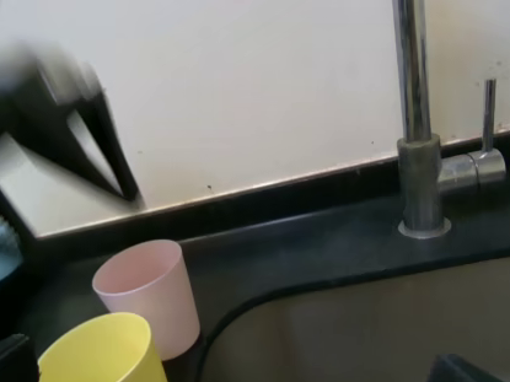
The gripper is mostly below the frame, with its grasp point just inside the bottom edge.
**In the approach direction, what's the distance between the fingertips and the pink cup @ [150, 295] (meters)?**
It's 0.173 m.

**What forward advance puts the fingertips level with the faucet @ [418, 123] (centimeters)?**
29.9 cm more.

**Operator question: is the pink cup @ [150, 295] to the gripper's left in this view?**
Yes

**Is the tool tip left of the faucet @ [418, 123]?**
Yes

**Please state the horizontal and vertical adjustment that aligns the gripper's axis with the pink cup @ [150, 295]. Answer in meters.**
It's 0.065 m to the left and 0.115 m down in the gripper's frame.

